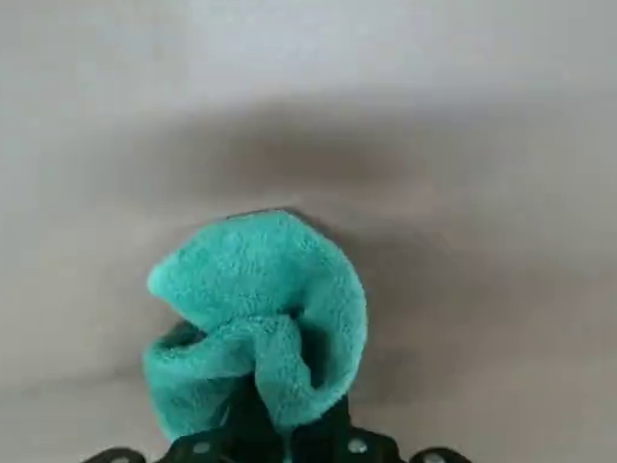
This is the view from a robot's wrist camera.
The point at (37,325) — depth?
Approximately 178mm
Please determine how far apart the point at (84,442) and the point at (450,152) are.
Approximately 194mm
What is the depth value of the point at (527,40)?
Approximately 142mm
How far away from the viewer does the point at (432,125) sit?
Approximately 151mm
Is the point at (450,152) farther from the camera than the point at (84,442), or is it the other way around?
The point at (84,442)
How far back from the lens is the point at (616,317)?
Approximately 171mm
